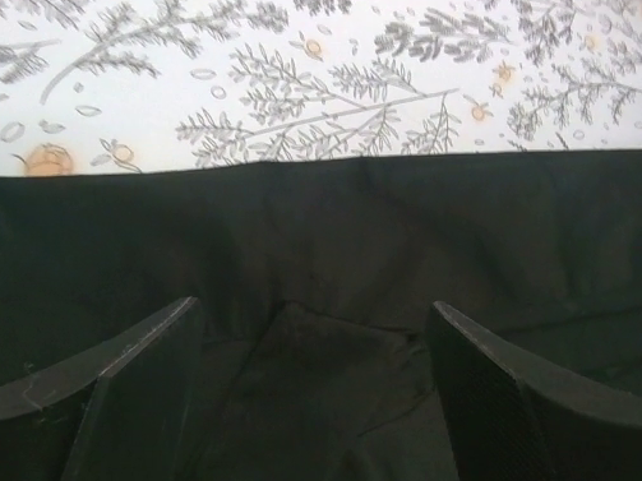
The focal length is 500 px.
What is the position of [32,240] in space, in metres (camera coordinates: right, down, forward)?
(-0.109, 0.000, 0.187)

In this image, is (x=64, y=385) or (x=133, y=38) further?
(x=133, y=38)

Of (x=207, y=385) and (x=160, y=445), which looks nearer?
(x=160, y=445)

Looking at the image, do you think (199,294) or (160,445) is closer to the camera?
(160,445)

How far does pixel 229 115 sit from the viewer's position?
23.8 centimetres

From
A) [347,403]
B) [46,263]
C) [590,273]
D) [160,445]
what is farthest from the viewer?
[590,273]

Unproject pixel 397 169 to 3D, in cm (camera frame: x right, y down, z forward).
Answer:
(3.9, -3.7, 25.9)

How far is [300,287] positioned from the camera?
0.727 feet

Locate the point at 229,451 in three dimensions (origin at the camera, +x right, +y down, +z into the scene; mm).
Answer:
(-36, 82, 193)

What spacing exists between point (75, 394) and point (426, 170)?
0.219m

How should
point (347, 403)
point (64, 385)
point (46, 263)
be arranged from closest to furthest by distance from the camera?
point (64, 385)
point (46, 263)
point (347, 403)

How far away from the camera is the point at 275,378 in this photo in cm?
20.8

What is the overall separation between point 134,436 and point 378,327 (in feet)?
0.483

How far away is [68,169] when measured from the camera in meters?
0.204

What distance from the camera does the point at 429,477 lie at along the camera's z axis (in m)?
0.222

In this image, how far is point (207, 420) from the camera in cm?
19.4

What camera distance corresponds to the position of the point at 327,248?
23.1 cm

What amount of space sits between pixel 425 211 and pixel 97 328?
0.163 meters

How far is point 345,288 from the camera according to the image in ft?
0.753

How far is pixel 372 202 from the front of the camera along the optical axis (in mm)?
247

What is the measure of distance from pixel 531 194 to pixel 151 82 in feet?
0.697

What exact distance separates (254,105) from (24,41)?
0.331 ft

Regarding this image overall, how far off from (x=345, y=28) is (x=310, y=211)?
0.115 metres
